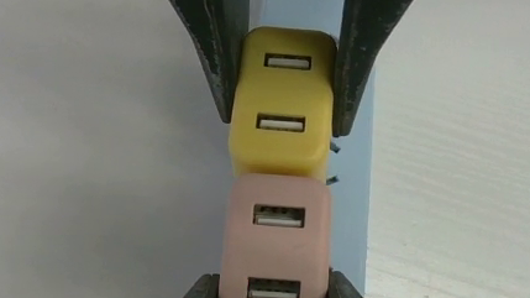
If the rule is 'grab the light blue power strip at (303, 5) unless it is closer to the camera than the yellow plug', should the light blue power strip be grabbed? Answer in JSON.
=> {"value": "yes"}
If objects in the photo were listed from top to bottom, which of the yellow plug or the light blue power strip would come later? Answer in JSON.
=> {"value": "the yellow plug"}
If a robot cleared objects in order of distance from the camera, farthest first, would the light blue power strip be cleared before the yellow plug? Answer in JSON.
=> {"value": "yes"}
